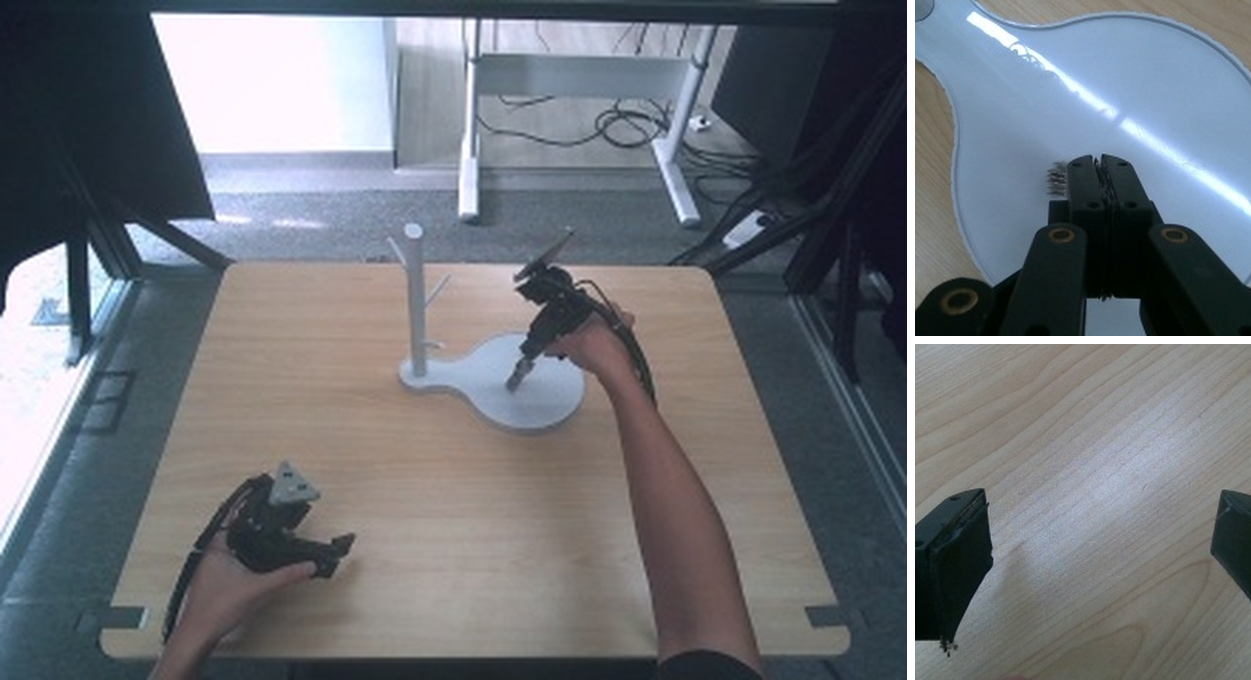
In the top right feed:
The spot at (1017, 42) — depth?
17.3 cm.
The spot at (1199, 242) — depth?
7.1 cm.
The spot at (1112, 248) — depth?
8.3 cm.
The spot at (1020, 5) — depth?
18.2 cm.
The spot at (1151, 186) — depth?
16.7 cm.
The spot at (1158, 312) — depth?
7.0 cm.
